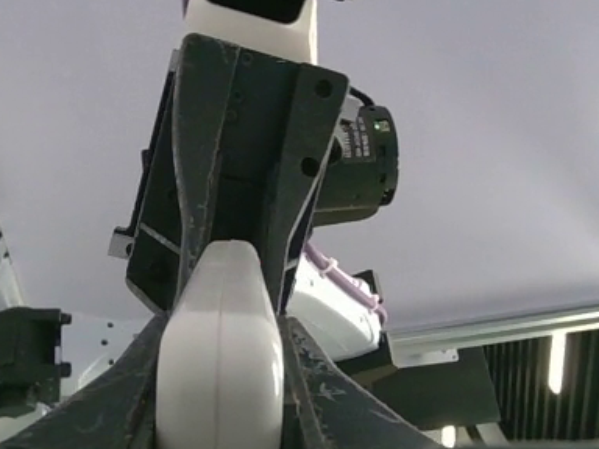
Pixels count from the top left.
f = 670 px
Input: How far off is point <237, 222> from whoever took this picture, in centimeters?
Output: 26.4 cm
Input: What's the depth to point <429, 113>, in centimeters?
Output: 86.0 cm
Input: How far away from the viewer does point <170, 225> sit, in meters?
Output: 0.259 m
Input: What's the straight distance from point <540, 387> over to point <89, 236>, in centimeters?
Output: 422.4 cm
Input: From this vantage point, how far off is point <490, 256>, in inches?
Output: 37.9 in
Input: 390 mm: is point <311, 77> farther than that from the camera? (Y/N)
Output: N
